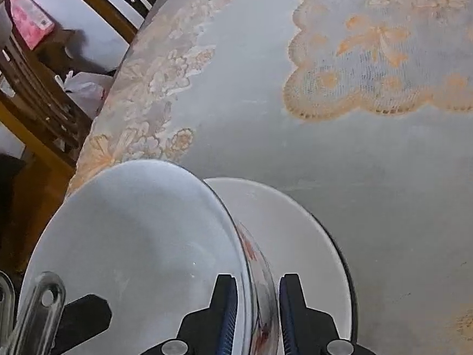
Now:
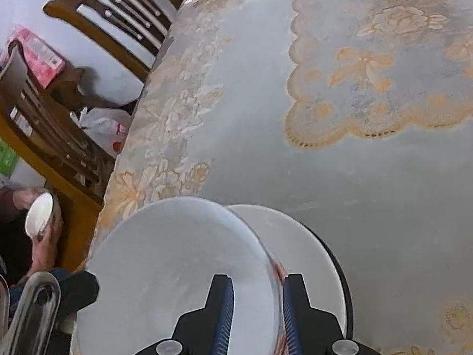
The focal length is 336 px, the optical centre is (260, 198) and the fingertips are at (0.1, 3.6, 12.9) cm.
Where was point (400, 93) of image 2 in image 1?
[417, 69]
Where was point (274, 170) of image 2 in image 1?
[268, 141]
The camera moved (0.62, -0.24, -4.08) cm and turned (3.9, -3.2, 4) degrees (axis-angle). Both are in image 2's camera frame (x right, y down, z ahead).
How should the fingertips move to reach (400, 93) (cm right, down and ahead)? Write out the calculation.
Match in image 1: (417, 69)
Lens distortion: too large to triangulate
Depth ≈ 29.3 cm
Right of the camera ≈ 13.5 cm
Down from the camera ≈ -10.1 cm
From the fingertips = (right, down, depth) - fingertips = (13.5, -10.1, 29.3) - (0.1, 3.6, 12.9) = (13.4, -13.7, 16.4) cm
Would the fingertips close on that exact spot? no
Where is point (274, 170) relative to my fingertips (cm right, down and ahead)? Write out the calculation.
Match in image 1: (268, 141)
Lens distortion: small
With the camera's turn undone = (268, 141) rotated by (-3.9, 3.2, -4) degrees = (283, 163)
Shift in x = 283 - 274 = 9 px, too small to triangulate
Depth ≈ 31.6 cm
Right of the camera = (x - centre x) × depth / focal length = (274 - 260) × 31.6 / 336 = 1.3 cm
Down from the camera = (y - centre y) × depth / focal length = (170 - 198) × 31.6 / 336 = -2.6 cm
From the fingertips = (right, down, depth) - fingertips = (1.3, -2.6, 31.6) - (0.1, 3.6, 12.9) = (1.2, -6.2, 18.7) cm
Would the fingertips close on that exact spot? no
